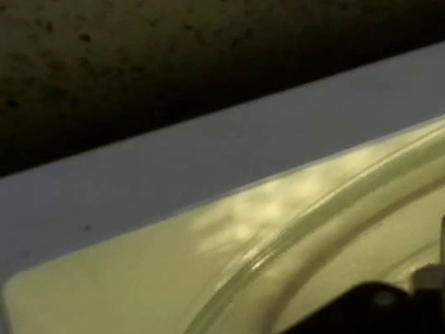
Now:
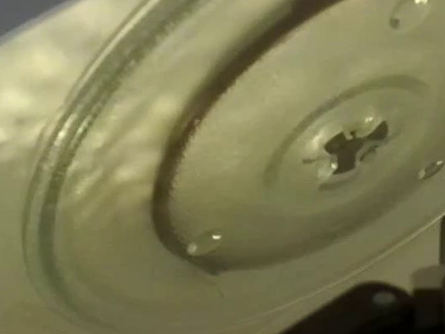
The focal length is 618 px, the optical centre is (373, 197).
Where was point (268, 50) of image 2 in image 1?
[424, 197]
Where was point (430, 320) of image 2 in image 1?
on the gripper
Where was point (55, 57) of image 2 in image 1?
[315, 186]
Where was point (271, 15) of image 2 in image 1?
[441, 174]
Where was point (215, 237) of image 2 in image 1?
out of view
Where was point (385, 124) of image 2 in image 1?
out of view
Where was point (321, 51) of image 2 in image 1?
out of view
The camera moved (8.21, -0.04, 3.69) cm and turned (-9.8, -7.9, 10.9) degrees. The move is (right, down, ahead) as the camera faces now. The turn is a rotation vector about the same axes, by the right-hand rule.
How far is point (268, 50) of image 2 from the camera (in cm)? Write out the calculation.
Same point in image 1: (424, 197)
Lens distortion: small
Corrected for the turn = (424, 197) rotated by (9.8, 7.9, -10.9) degrees = (501, 71)
Parallax in x = 501 - 268 = 233 px
Pixels from centre = 501 - 373 = 128 px
Depth = (focal length · move right - pixels from centre · move ahead) / parallax = (618 · 8.21 - 128 · 3.69) / 233 = (5073.78 - 472.32) / 233 = 4601.46 / 233 = 19.7 cm
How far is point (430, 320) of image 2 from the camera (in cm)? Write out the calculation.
Same point in image 1: it moves with the camera, so can't triangulate
Estimated depth ≈ 12.2 cm
